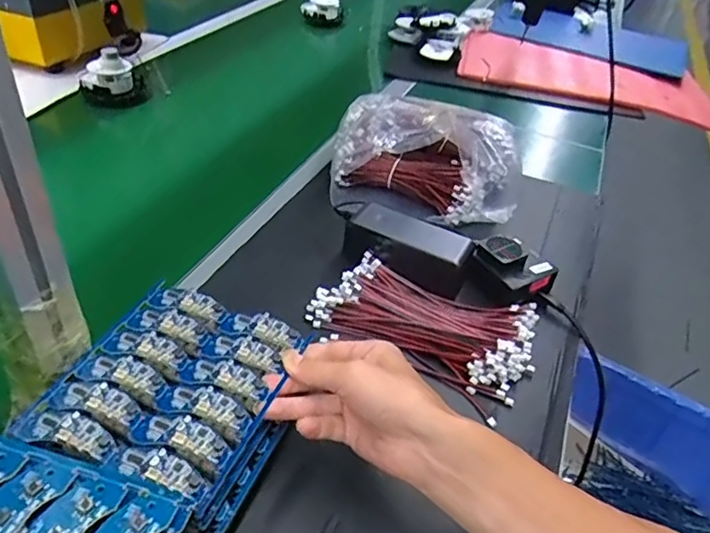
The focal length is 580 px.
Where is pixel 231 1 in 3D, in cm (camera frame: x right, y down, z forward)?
(-36.1, -77.8, 169.0)

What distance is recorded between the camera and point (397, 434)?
0.36 meters

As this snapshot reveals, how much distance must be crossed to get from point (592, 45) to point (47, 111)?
4.002 ft

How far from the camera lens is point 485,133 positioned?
72.2cm

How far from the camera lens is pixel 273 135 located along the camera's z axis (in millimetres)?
1532

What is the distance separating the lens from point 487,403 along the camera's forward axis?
50.5 centimetres

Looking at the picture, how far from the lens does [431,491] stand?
362mm

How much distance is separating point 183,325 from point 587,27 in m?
1.33

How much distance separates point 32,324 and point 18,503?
5.16 inches

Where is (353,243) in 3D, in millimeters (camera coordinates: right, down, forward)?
(-1, -24, 623)

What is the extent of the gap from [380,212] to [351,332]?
144mm

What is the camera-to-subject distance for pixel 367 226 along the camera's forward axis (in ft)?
1.97

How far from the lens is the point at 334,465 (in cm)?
45.1

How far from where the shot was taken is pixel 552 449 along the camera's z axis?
472mm

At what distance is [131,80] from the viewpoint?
90.1cm

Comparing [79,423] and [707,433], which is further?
[707,433]

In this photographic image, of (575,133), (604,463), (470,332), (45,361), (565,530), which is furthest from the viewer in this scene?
(604,463)

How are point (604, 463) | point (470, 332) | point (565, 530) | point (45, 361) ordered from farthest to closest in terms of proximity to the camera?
point (604, 463) → point (470, 332) → point (45, 361) → point (565, 530)

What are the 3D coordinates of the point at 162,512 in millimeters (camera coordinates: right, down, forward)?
(-91, 116, 271)

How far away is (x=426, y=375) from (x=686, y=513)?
1016 mm

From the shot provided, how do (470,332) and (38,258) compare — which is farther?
(470,332)

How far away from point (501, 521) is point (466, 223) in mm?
414

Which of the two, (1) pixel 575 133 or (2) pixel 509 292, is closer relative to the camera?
(2) pixel 509 292
